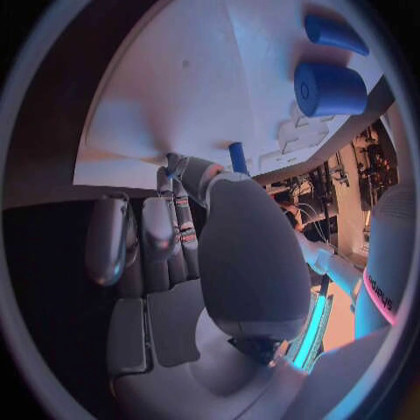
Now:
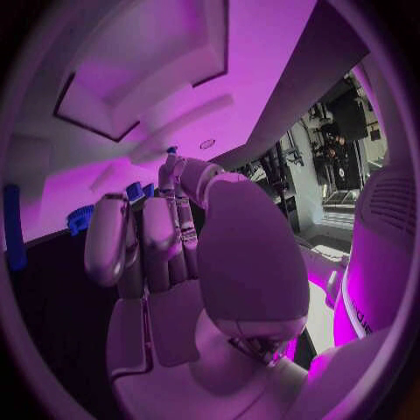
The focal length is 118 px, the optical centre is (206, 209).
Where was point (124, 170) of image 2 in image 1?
[253, 162]
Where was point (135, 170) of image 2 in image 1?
[256, 164]
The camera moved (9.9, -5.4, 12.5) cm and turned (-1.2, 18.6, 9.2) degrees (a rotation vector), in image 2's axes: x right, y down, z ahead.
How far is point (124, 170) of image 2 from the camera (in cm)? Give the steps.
Same point in image 1: (253, 162)
Lens distortion: too large to triangulate
Depth ≈ 11.2 cm
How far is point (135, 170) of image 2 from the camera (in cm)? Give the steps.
Same point in image 1: (256, 164)
Lens distortion: too large to triangulate
Depth ≈ 12.5 cm
